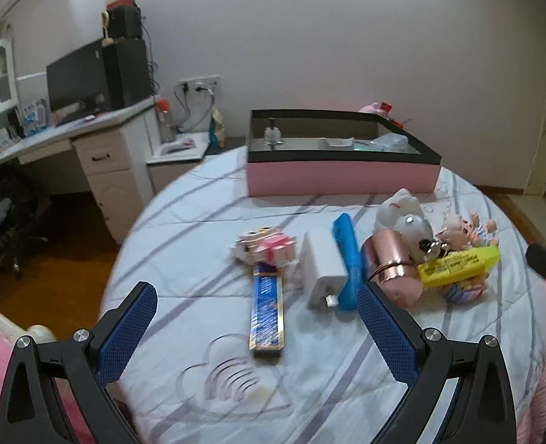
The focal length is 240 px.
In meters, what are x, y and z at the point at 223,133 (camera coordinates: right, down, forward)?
(-0.268, -0.488, 1.256)

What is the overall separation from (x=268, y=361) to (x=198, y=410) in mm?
55

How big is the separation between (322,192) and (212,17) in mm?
1295

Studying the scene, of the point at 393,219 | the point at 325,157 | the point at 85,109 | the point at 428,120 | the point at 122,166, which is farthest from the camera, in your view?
the point at 428,120

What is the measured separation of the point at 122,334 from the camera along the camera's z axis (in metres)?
0.07

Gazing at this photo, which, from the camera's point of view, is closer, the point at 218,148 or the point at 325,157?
the point at 325,157

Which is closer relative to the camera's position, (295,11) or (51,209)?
(295,11)

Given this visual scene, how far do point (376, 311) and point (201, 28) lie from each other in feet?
4.78

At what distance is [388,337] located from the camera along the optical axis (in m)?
0.08

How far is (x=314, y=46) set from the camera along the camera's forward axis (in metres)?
1.07

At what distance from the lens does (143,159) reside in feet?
3.35

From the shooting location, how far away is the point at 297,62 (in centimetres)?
113.2

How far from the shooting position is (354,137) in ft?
1.52

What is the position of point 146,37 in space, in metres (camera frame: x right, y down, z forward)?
(-0.709, -1.068, 0.940)

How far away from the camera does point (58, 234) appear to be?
1.24 m

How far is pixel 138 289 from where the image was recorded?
0.09 m

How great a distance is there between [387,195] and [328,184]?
0.285ft

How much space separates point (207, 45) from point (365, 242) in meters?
1.36

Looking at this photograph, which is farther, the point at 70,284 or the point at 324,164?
the point at 70,284

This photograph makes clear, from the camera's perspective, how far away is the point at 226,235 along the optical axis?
23.5 centimetres

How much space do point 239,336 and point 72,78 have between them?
5.417 ft

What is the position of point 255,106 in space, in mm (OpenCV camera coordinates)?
(-90, -670, 1283)

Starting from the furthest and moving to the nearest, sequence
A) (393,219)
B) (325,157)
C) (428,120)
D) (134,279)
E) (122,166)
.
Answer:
(428,120)
(122,166)
(325,157)
(393,219)
(134,279)
